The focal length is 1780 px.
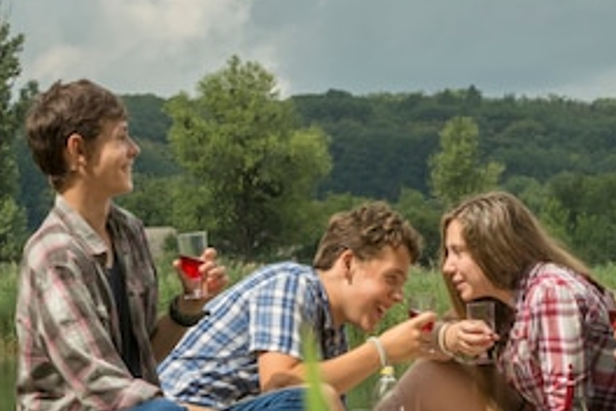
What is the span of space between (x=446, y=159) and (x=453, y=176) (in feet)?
1.56

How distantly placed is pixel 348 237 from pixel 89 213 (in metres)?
0.79

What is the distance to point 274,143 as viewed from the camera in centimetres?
4440

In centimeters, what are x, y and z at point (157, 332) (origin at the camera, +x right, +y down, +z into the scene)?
(-43, 36, 515)

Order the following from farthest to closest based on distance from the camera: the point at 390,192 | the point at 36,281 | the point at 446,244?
the point at 390,192 > the point at 446,244 > the point at 36,281

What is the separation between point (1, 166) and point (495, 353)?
87.1 feet

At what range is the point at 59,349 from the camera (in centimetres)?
440

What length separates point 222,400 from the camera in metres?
5.01

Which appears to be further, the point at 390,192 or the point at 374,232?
the point at 390,192

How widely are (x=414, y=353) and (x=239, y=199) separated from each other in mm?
40842

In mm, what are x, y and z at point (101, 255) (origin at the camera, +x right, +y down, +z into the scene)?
(-516, 125, 4543)

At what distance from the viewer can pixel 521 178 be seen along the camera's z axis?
2870 inches

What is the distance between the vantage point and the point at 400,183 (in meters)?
79.4

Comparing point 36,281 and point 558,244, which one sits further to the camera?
point 558,244

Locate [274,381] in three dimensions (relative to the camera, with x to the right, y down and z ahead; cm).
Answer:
(-9, 47, 483)

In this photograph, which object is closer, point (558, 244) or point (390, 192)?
point (558, 244)

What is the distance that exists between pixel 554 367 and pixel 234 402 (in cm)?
90

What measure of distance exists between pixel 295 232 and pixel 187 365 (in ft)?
139

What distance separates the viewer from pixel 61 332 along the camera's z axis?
4.39 meters

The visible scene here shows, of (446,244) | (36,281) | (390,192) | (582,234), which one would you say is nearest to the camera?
(36,281)

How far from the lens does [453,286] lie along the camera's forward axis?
535 cm

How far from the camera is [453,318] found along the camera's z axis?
17.4 ft

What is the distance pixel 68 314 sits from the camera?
4.38 m
